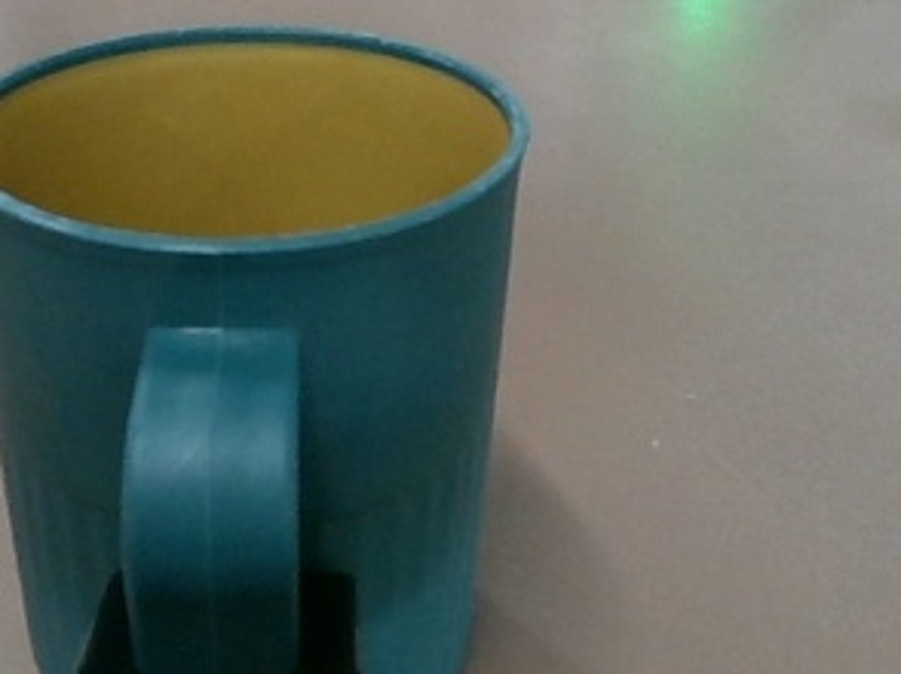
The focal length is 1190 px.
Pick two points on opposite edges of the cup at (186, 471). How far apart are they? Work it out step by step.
Real size ≈ 6.6 cm
Edge pixels: (6, 502), (490, 421)
Size in the image = √((490 − 6)² + (502 − 421)²) = 491 px
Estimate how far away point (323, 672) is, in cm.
13.3
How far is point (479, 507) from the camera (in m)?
0.174
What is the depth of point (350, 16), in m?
0.556
